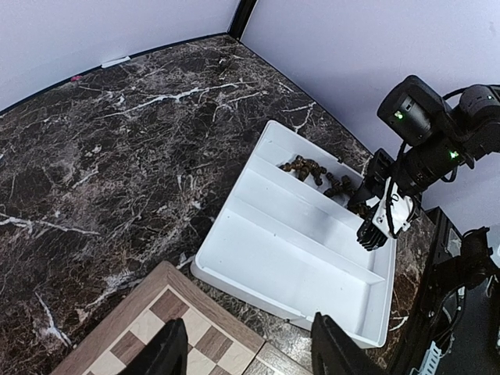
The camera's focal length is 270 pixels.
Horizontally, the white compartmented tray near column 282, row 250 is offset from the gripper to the right.
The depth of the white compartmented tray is 35.3 cm.
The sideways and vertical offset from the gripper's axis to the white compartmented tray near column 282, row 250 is 4.9 cm right and 13.2 cm down.
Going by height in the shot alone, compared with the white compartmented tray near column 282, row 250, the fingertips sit lower.
